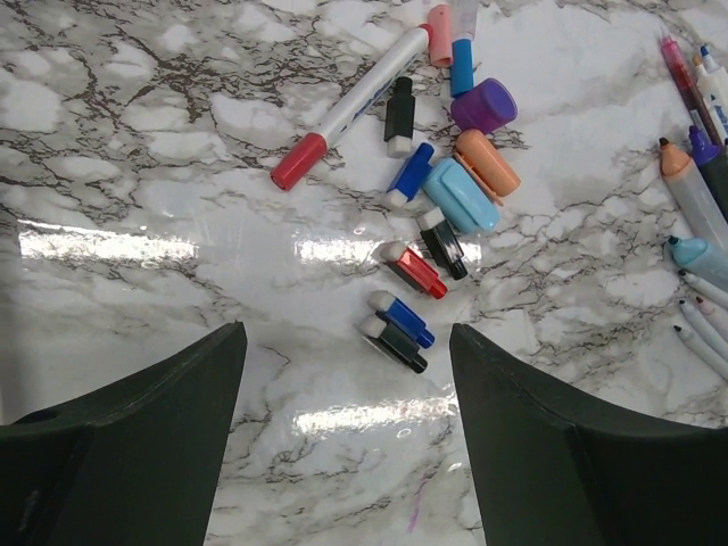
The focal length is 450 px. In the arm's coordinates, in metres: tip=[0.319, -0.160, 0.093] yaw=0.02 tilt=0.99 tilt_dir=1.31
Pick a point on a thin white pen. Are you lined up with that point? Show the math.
Thin white pen: pixel (691, 340)
Going straight down, the gripper lands at: (295, 324)
Error right in the image ≈ 0.300 m
Error up in the image ≈ -0.019 m
Image right, in the arm's axes = (cos(yaw), sin(yaw)) = (cos(0.02), sin(0.02)) = (1.000, 0.020)
Image up, in the arm's axes = (-sin(yaw), cos(yaw)) = (-0.020, 1.000)
Move = error right · image right + error up · image up = 0.300 · (1.000, 0.020) + (-0.019) · (-0.020, 1.000) = (0.300, -0.013) m
New position = tip + move = (0.319, -0.160) + (0.300, -0.013) = (0.619, -0.173) m
Length of the move = √(0.300² + (-0.013)²) = 0.300 m
Lined up (within 0.02 m)? 0.300 ≥ 0.02, so no
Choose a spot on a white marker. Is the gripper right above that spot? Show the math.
White marker: pixel (378, 80)
Going straight down, the gripper lands at: (295, 324)
Error right in the image ≈ 0.038 m
Error up in the image ≈ 0.124 m
Image right, in the arm's axes = (cos(yaw), sin(yaw)) = (cos(0.02), sin(0.02)) = (1.000, 0.020)
Image up, in the arm's axes = (-sin(yaw), cos(yaw)) = (-0.020, 1.000)
Move = error right · image right + error up · image up = 0.038 · (1.000, 0.020) + 0.124 · (-0.020, 1.000) = (0.036, 0.125) m
New position = tip + move = (0.319, -0.160) + (0.036, 0.125) = (0.355, -0.035) m
Length of the move = √(0.036² + 0.125²) = 0.130 m
Lined up (within 0.02 m)? 0.130 ≥ 0.02, so no
